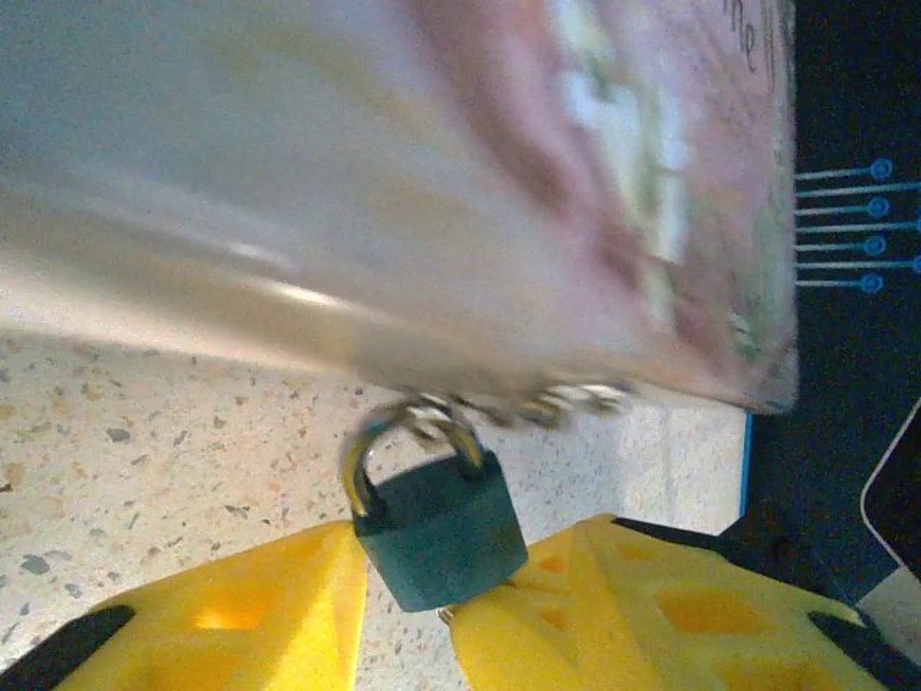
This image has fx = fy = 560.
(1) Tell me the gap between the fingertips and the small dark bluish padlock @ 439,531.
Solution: 0.3 in
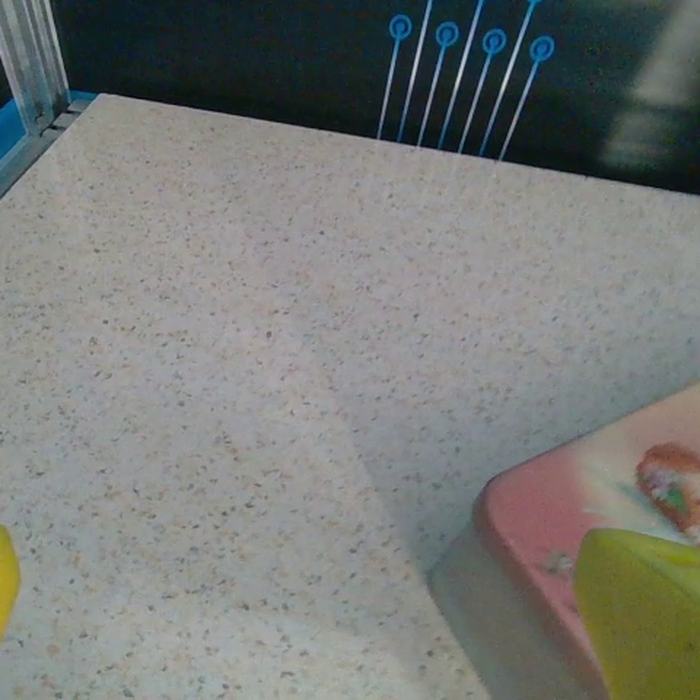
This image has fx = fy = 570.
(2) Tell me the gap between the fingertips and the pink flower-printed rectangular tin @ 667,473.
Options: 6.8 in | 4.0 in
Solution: 6.8 in
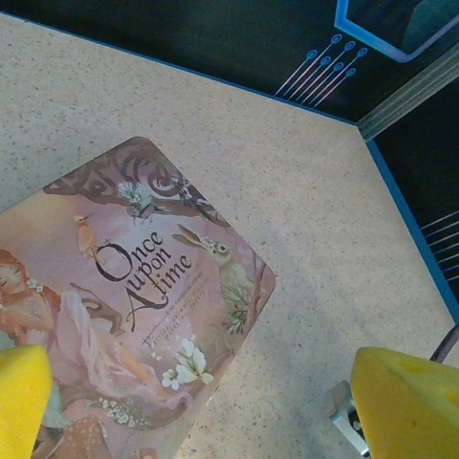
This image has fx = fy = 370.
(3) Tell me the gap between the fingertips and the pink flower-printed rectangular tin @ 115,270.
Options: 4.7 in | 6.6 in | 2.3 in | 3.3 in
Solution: 6.6 in
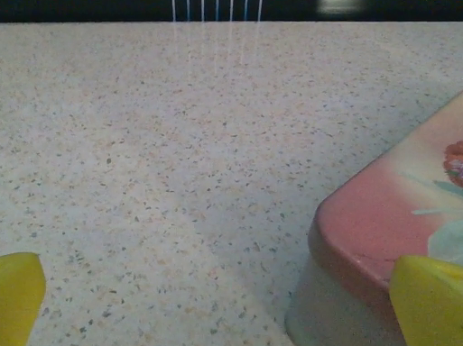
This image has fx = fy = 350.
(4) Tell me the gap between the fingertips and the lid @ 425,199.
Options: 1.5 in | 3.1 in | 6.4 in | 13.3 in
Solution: 3.1 in
